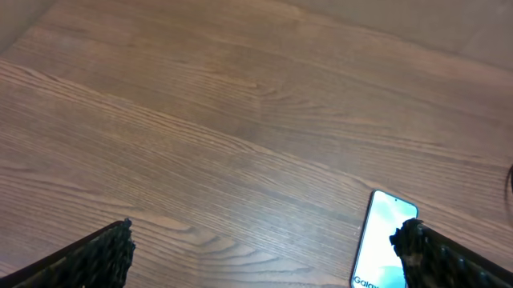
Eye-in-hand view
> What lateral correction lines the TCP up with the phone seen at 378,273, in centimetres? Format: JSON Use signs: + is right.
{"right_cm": 17.9}
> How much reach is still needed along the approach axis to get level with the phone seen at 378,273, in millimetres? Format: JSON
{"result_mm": 187}
